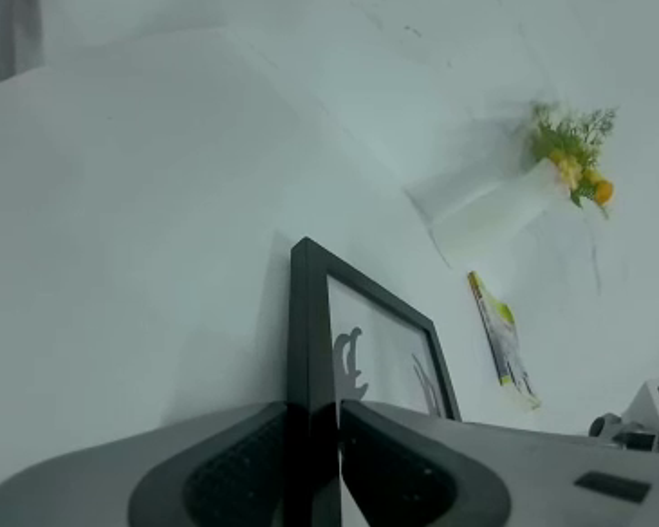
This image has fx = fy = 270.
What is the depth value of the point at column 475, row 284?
54.2 centimeters
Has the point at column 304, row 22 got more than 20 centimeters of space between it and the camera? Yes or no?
Yes
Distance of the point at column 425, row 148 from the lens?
43.7 centimeters
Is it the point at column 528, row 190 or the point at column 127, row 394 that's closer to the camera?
The point at column 127, row 394
